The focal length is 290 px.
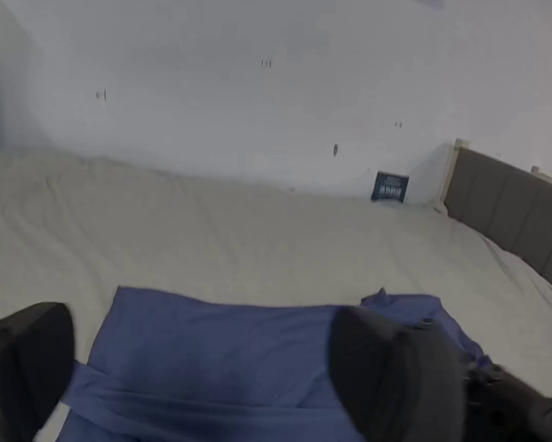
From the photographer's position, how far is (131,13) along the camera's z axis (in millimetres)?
821

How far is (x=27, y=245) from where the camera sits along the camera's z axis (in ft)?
1.411

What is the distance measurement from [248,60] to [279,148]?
36.7 centimetres

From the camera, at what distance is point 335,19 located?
3.145 ft

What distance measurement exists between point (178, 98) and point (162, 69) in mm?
130

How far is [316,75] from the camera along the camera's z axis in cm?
104.5

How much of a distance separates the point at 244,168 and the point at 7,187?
857 millimetres

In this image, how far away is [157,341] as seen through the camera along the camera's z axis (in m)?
0.377

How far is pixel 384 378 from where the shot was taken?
75mm

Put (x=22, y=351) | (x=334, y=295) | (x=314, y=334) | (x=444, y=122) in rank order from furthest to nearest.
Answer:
(x=444, y=122)
(x=334, y=295)
(x=314, y=334)
(x=22, y=351)

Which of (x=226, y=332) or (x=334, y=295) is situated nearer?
(x=226, y=332)

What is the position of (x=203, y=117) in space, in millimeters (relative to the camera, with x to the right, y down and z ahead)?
(-269, -393, 1045)

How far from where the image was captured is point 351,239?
83.4 centimetres

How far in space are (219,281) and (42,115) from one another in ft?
3.648

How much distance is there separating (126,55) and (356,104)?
3.099ft

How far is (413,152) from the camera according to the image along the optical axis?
1248 mm

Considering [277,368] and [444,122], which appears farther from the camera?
[444,122]

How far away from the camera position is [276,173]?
1.186m

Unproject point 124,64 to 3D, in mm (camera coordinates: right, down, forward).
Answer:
(-564, -600, 904)

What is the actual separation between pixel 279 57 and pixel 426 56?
678 millimetres

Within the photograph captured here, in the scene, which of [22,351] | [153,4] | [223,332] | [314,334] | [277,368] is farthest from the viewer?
[153,4]

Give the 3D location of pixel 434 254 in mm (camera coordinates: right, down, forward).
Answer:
(485, 114, 832)

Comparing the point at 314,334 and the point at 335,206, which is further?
the point at 335,206
